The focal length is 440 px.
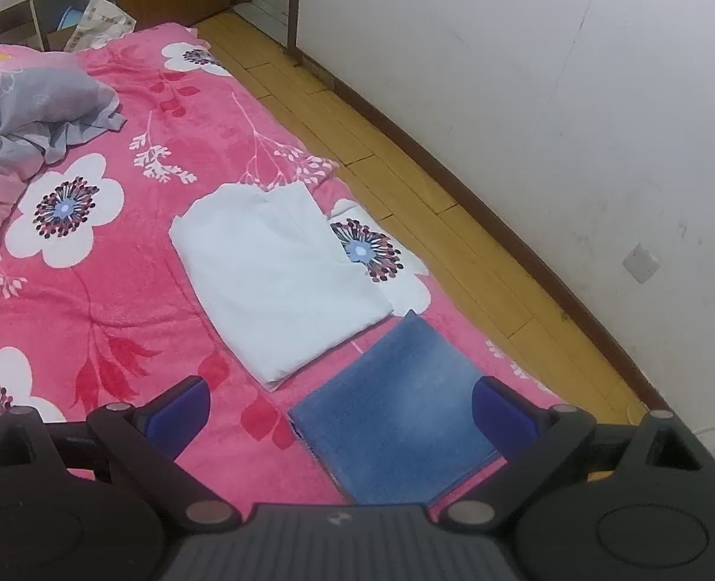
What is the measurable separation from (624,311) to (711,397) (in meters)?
0.42

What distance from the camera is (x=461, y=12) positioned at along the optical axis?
43.00 inches

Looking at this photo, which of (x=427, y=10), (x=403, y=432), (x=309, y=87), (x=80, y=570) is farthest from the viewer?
(x=309, y=87)

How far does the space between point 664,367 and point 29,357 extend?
1590 millimetres

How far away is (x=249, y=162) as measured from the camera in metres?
0.76

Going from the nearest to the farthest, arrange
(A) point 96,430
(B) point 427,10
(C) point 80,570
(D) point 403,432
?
(C) point 80,570 < (A) point 96,430 < (D) point 403,432 < (B) point 427,10

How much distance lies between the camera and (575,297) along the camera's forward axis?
1367 millimetres

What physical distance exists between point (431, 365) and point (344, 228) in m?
0.26

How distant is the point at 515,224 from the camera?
1.43 metres

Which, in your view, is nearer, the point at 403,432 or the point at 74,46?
the point at 403,432

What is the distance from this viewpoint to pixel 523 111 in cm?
115.7

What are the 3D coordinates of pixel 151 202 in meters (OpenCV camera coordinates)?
(-0.342, -0.147, 0.681)

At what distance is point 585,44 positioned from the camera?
87.9cm

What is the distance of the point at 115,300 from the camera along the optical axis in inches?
22.40

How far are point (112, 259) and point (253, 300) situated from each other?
0.25m

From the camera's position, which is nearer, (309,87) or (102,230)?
(102,230)

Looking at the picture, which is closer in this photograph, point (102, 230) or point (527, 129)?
point (102, 230)

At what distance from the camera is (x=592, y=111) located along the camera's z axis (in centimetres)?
98.5

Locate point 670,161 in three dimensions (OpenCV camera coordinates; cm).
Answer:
(77.7, -31.6, 87.5)

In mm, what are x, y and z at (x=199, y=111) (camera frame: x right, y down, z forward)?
(-323, -370, 828)

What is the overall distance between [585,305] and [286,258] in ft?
3.71

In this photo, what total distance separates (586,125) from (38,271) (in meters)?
1.26

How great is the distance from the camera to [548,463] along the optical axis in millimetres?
70
